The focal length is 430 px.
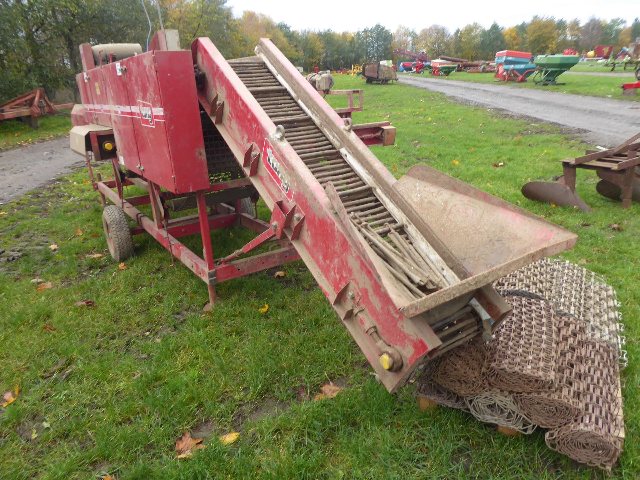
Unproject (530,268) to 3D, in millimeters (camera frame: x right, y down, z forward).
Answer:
(1975, 271, 4004)

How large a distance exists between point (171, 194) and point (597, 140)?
9849 mm

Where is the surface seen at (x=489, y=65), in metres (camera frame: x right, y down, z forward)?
(16.18, -16.72, 40.81)

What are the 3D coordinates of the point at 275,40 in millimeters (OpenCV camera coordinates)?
(-5968, -26956, 57656)

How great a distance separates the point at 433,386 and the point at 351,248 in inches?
43.5

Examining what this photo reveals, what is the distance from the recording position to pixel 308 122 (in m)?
3.46

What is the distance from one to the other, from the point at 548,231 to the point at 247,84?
2.62 metres

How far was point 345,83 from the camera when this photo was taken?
28094 millimetres

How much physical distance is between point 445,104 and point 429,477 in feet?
55.7

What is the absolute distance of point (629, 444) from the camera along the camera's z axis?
2373 millimetres

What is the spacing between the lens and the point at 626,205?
5938 millimetres

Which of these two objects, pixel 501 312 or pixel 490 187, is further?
pixel 490 187

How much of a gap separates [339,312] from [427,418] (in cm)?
91

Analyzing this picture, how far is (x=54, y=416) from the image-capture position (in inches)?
113

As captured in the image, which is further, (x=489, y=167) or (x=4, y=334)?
(x=489, y=167)

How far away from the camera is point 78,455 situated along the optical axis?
2.54 meters

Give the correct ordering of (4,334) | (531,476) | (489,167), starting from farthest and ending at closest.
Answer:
(489,167)
(4,334)
(531,476)

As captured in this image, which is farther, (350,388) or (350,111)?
(350,111)

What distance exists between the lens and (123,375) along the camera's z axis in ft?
10.6

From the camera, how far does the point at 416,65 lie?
1599 inches

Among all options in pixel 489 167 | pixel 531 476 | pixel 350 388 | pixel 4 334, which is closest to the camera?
pixel 531 476

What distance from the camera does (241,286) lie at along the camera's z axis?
14.6 ft

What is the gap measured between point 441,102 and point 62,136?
1491 cm
